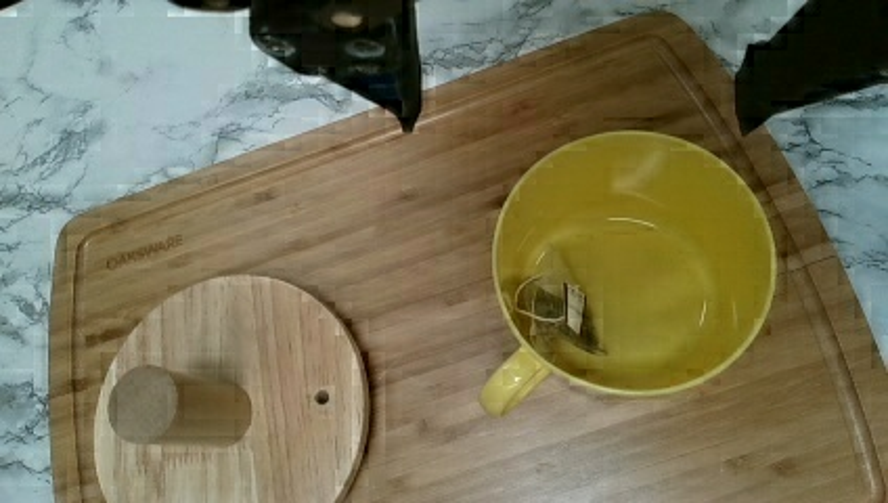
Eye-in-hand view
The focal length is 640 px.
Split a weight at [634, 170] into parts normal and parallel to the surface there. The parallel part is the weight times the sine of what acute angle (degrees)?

85 deg

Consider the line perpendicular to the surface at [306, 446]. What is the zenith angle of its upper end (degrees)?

4 deg

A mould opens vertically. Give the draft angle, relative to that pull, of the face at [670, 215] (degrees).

10 deg

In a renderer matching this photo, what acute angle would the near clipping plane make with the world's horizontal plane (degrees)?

21 deg

